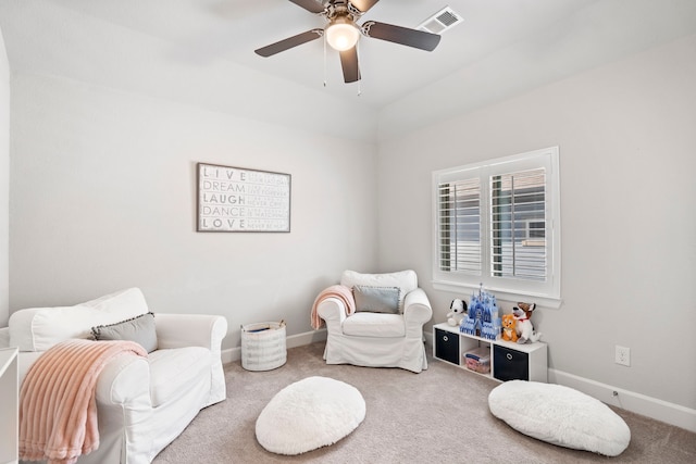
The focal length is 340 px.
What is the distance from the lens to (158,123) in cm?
287

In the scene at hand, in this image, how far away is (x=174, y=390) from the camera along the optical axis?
6.41 ft

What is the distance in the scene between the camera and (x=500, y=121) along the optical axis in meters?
3.05

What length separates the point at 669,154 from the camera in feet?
7.06

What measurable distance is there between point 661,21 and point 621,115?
55 cm

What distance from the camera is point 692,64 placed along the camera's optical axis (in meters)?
2.06

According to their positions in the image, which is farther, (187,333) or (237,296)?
(237,296)

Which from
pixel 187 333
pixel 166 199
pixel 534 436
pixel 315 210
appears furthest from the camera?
pixel 315 210

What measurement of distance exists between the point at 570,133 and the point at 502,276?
1.29 metres

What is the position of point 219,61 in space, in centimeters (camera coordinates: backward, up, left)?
(-279, 140, 105)

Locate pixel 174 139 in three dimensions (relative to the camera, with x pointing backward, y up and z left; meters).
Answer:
(-2.95, 0.80, 1.50)

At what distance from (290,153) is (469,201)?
1901mm

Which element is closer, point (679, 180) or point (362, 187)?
point (679, 180)

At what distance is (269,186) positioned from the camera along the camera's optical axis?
11.3 feet

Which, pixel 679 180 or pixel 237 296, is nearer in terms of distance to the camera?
pixel 679 180

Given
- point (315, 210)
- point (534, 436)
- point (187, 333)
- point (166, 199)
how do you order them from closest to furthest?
point (534, 436) → point (187, 333) → point (166, 199) → point (315, 210)

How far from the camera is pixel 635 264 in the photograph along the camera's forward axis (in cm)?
230

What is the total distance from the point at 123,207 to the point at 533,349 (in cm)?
338

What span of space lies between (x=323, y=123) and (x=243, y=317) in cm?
222

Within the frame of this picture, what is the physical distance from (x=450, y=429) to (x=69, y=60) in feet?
11.7

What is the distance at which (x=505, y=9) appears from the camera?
224 cm

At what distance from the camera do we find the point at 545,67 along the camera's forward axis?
2.62m

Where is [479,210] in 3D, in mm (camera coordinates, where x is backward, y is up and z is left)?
(-3260, 208, -1251)
